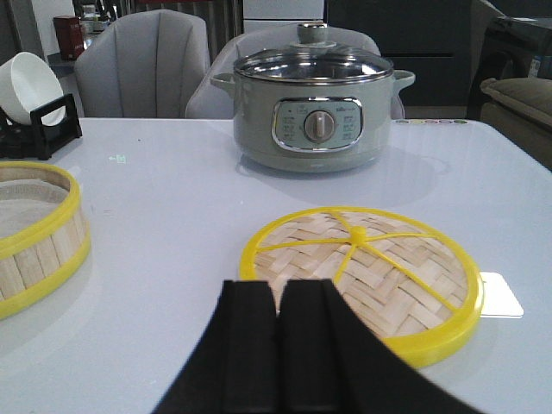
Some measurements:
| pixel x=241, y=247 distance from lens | 46 cm |
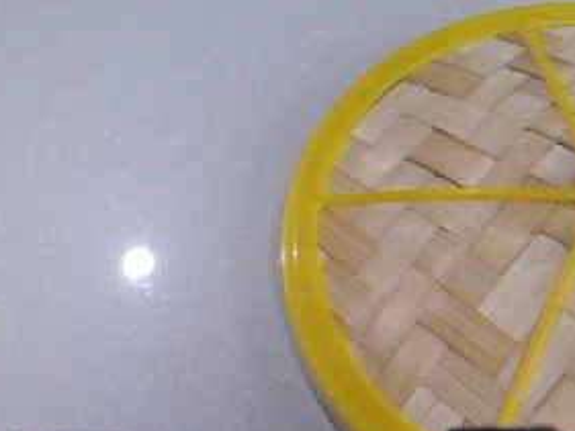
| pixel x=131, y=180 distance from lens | 41 cm |
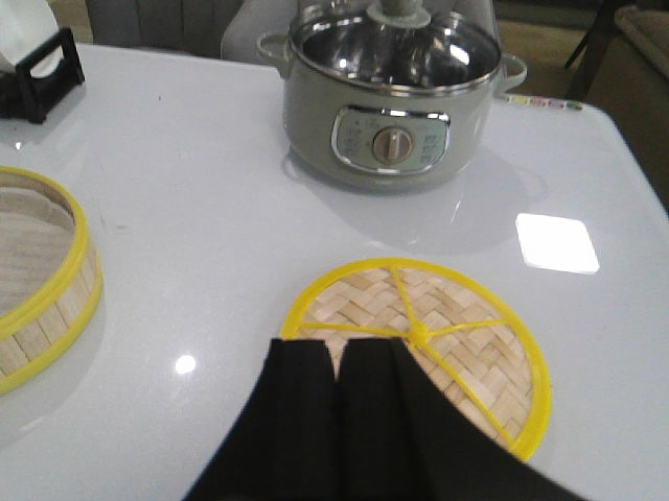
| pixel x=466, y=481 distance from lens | 7 cm |
